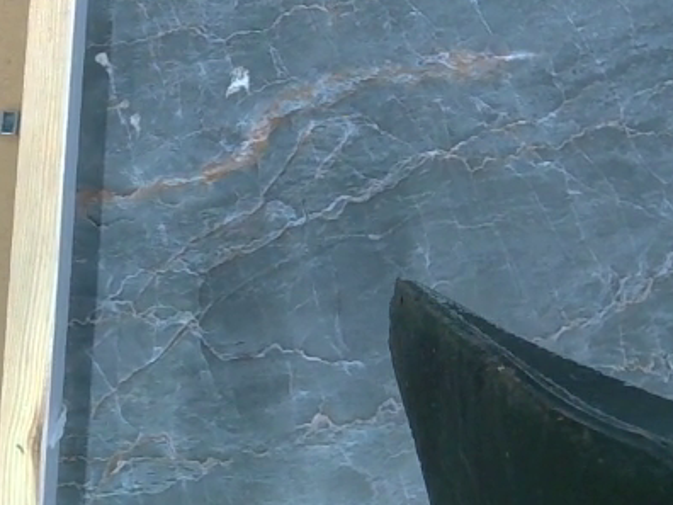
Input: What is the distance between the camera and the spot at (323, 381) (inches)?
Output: 9.8 inches.
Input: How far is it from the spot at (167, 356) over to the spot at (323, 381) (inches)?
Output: 2.1 inches.
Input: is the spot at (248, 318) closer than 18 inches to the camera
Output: Yes.
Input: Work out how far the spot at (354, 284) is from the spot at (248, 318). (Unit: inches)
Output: 1.5 inches.
